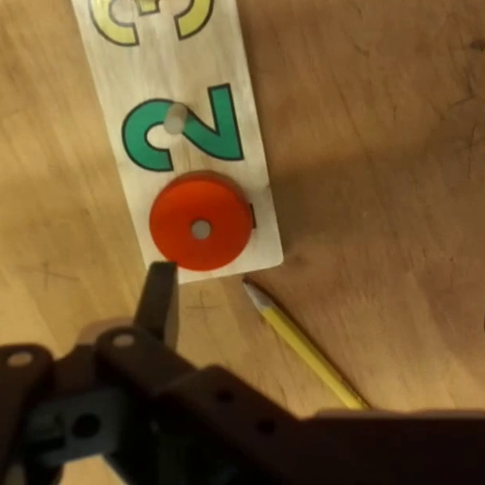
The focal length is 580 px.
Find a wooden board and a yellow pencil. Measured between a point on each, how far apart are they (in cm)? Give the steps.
Wooden board: at (159, 65), depth ≈ 19.9 cm
Yellow pencil: at (307, 353), depth ≈ 24.4 cm
Offset across the image ≈ 12.4 cm
Depth offset = 24.4 − 19.9 = 4.5 cm
Straight-line distance = √(offset across the image² + depth offset²) = √(12.4² + 4.5²) = 13.2 cm
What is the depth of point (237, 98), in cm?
20.2
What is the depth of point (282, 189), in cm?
22.6
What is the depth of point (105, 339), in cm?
11.4
